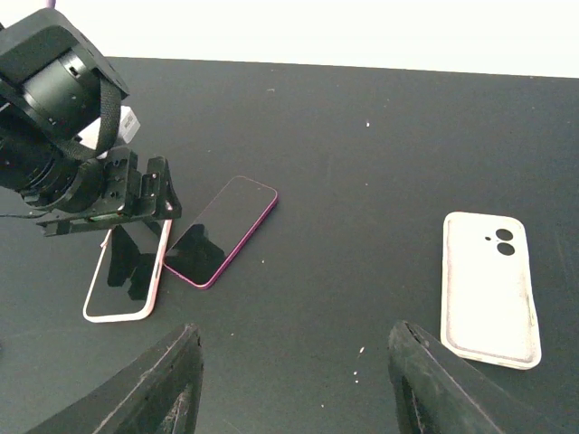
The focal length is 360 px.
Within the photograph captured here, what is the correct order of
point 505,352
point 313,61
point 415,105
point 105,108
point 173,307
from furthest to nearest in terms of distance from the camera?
point 313,61 > point 415,105 > point 173,307 > point 505,352 > point 105,108

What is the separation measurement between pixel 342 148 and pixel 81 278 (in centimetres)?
35.8

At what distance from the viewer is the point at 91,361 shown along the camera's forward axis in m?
0.348

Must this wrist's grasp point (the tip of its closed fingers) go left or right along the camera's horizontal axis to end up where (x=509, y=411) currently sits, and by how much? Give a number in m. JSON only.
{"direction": "right", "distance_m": 0.031}

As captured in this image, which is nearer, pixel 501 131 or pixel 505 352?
pixel 505 352

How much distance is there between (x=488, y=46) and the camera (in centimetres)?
49.3

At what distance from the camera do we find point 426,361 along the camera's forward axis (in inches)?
2.79

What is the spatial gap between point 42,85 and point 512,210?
17.30 inches

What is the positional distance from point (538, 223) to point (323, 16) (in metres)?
0.411

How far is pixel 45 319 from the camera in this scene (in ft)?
1.256

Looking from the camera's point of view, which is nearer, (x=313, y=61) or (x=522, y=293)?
(x=522, y=293)

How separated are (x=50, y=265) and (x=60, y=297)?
0.178 ft

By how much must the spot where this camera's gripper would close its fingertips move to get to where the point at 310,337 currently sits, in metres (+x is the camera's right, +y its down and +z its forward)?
(0.020, 0.079, 0.235)

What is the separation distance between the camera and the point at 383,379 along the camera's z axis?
30.1 centimetres

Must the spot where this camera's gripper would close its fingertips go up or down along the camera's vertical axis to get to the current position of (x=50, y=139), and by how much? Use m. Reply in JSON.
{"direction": "up", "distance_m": 0.092}

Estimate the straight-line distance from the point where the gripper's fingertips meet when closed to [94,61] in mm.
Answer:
239

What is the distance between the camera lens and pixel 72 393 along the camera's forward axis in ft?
1.086

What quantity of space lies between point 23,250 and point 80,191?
0.236 meters

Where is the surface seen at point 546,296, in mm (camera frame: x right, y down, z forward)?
(240, 72, 321)

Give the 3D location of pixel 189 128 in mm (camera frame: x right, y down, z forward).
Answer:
(-149, -138, 545)

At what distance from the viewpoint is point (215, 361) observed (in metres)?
0.331

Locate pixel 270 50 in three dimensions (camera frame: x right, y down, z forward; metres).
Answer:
(-0.026, -0.290, 0.607)

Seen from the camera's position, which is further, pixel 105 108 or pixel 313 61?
pixel 313 61

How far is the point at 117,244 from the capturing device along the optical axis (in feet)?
1.387

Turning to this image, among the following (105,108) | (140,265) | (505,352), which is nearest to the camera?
(105,108)

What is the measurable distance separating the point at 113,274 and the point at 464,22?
55.7cm

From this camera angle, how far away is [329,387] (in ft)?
0.995
